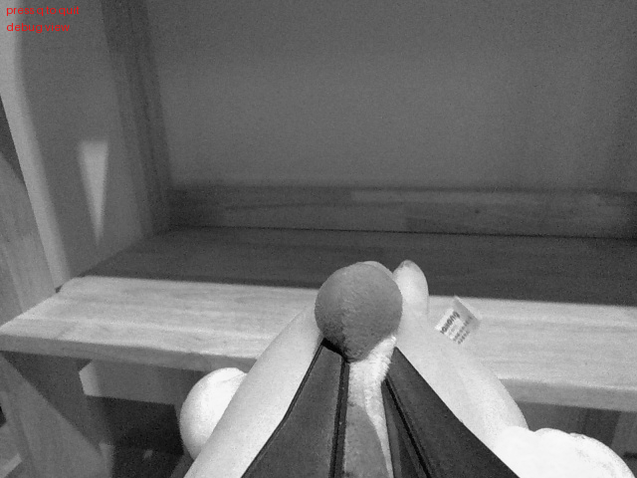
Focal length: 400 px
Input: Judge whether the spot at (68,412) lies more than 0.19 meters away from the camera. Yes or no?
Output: yes
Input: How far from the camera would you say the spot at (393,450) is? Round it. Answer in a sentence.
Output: The camera sees the spot at (393,450) at a depth of 0.07 meters.
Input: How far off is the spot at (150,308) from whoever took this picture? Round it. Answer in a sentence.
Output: As far as I can tell, the spot at (150,308) is 0.35 meters from the camera.
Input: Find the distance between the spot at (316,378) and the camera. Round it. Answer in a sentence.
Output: The camera sees the spot at (316,378) at a depth of 0.08 meters.
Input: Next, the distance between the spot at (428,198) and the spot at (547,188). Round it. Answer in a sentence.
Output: Measured point to point, the spot at (428,198) and the spot at (547,188) are 0.15 meters apart.
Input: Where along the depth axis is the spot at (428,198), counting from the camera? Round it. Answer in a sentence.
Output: In camera coordinates, the spot at (428,198) has a depth of 0.50 meters.
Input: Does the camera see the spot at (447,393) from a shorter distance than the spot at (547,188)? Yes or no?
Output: yes
